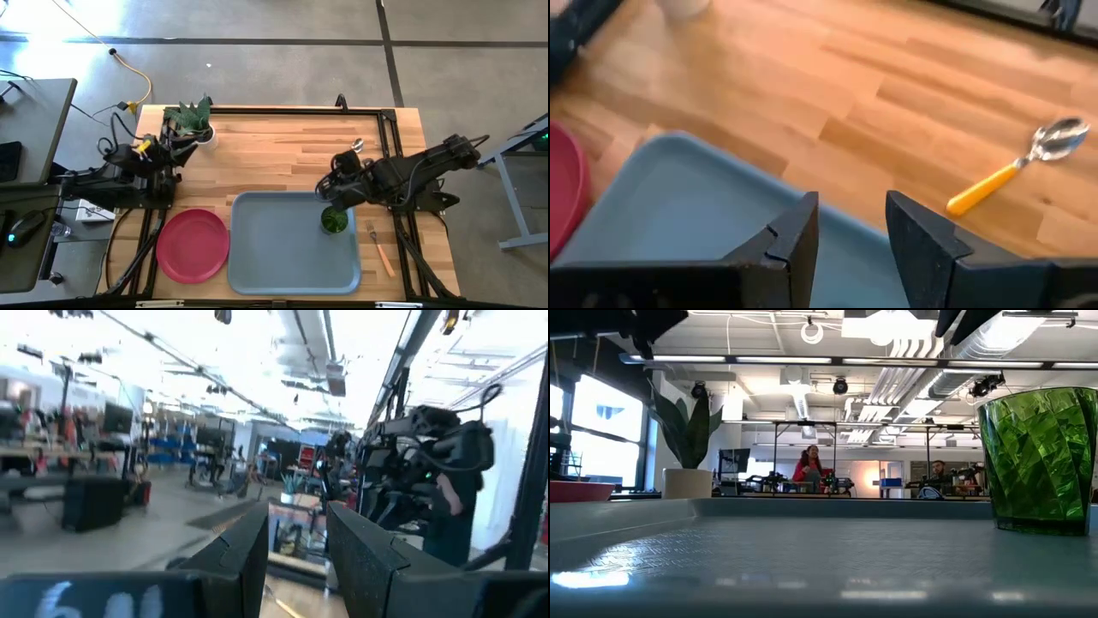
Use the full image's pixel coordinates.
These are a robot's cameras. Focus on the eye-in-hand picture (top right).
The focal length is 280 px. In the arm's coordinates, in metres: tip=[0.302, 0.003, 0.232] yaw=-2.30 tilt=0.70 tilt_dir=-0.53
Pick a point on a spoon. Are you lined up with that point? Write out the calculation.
Spoon: at (1021, 163)
Spot straight below the gripper: (871, 231)
Error right in the picture ≈ 0.188 m
Error up in the picture ≈ 0.082 m
Picture right, in the arm's axes = (cos(yaw), sin(yaw)) = (cos(-2.30), sin(-2.30)) = (-0.666, -0.746)
Picture up, in the arm's axes = (-sin(yaw), cos(yaw)) = (0.746, -0.666)
Move = error right × picture right + error up × picture up = 0.188 × (-0.666, -0.746) + 0.082 × (0.746, -0.666) = (-0.064, -0.195) m
Target = tip + move = (0.302, 0.003) + (-0.064, -0.195) = (0.238, -0.192) m
Distance to move = √((-0.064)² + (-0.195)²) = 0.205 m
Lined up (within 0.02 m)? 0.205 ≥ 0.02, so no
